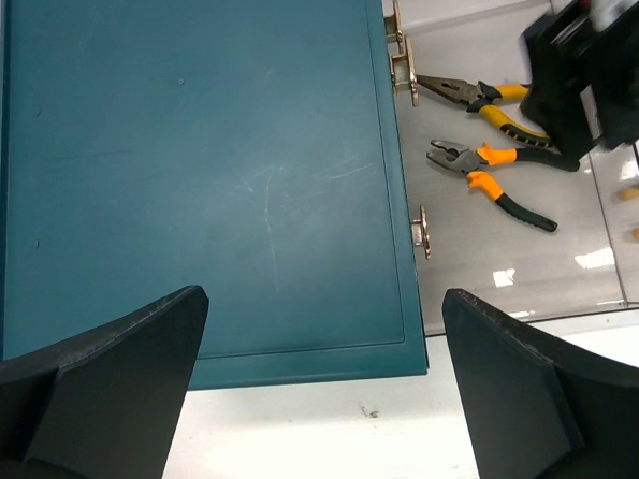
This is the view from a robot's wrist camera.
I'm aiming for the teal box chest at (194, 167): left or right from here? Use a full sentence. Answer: In this image, the teal box chest at (194, 167) sits on the gripper's left.
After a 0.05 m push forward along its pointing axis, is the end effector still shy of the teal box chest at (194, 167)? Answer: yes
